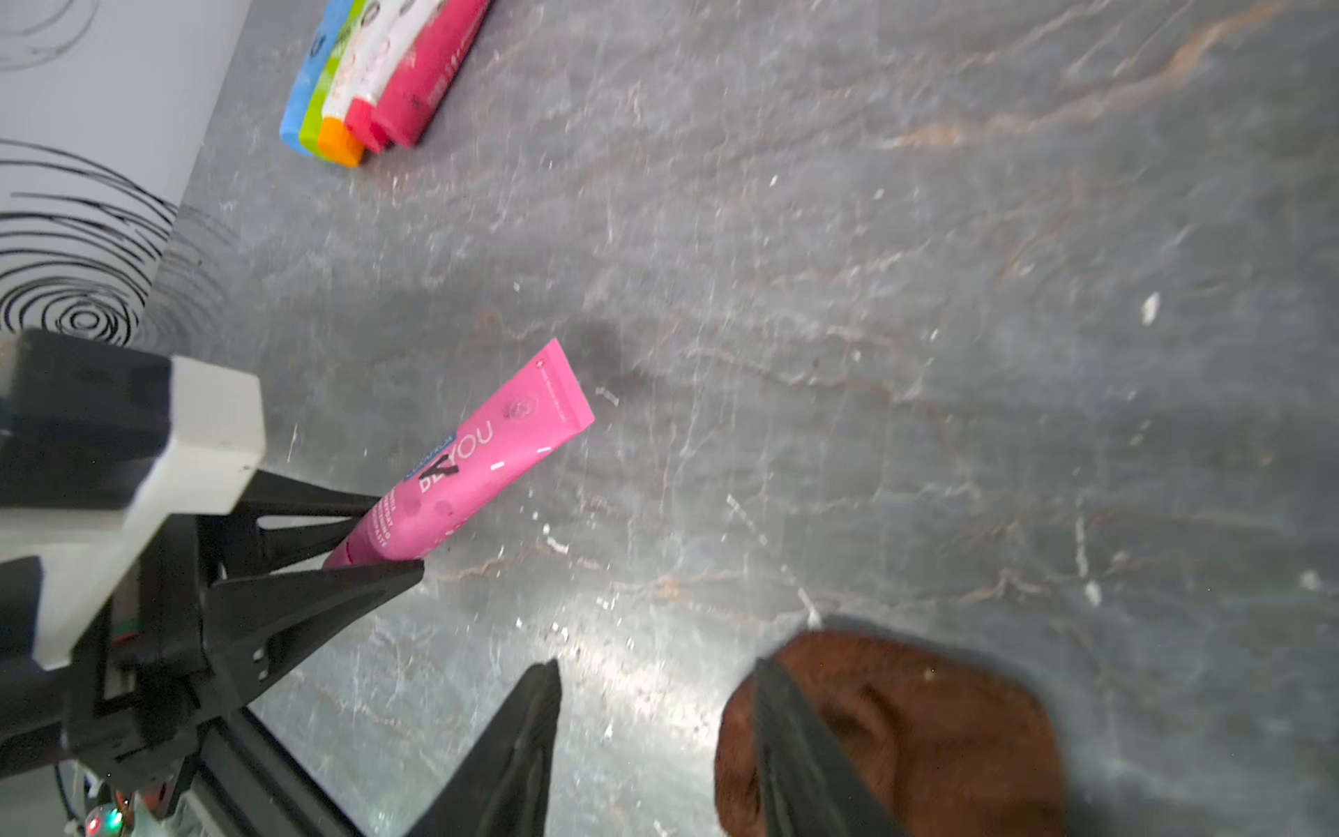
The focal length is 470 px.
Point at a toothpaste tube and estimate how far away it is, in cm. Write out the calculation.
Pixel: (537, 411)
Endpoints: (377, 562), (575, 378)
Size in pixels = √((575 − 377)² + (562 − 378)²) = 270 px
Physical size ≈ 11.9 cm
Depth = focal length × physical size ÷ size in pixels = 470 × 11.9 ÷ 270 = 20.7 cm
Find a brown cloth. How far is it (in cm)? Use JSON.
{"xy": [946, 736], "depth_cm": 15.1}
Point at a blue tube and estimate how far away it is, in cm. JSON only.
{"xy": [314, 71], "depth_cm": 37.3}
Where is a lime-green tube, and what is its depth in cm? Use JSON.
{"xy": [309, 134], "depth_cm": 34.7}
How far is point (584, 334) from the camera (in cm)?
24.9
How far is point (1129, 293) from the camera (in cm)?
15.8
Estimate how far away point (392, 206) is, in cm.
33.8
